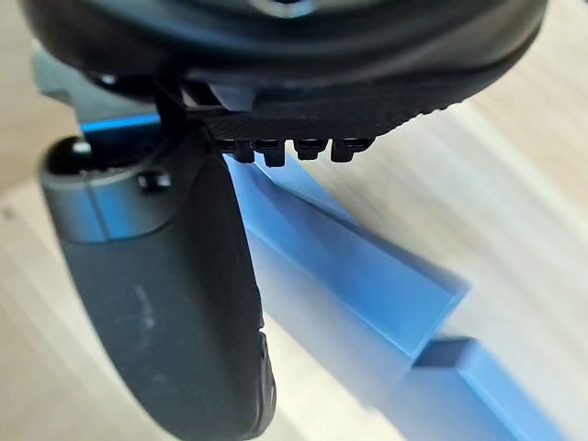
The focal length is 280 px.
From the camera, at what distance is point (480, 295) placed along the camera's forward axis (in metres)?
0.208

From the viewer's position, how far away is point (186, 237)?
5.6 centimetres

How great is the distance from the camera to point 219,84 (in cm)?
5.0

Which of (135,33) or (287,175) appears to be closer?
(135,33)

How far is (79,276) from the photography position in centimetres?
5.5

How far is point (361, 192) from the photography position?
22.5 cm

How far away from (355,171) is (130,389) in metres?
0.191

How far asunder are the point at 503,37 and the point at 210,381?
9.6 centimetres

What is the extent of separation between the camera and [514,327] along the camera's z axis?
20.5cm

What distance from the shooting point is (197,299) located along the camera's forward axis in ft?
0.204

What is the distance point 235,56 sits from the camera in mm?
45

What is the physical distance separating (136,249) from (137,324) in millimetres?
21

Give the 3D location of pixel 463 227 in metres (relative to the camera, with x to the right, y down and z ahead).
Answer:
(0.111, 0.003, 0.187)

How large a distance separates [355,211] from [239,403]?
0.182 metres

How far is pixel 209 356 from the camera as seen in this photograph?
0.229ft

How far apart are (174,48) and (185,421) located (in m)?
0.095

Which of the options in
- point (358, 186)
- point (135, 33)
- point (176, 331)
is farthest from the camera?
point (358, 186)

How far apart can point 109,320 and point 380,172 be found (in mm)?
186

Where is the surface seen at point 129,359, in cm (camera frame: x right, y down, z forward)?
(-4.1, 3.3, 6.6)

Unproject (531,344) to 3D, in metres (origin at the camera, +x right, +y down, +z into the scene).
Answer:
(0.173, 0.091, 0.204)

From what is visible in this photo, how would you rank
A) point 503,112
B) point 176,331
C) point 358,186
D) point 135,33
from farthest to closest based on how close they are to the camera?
point 358,186, point 503,112, point 176,331, point 135,33

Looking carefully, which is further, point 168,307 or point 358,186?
point 358,186

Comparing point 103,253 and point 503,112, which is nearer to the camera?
point 103,253
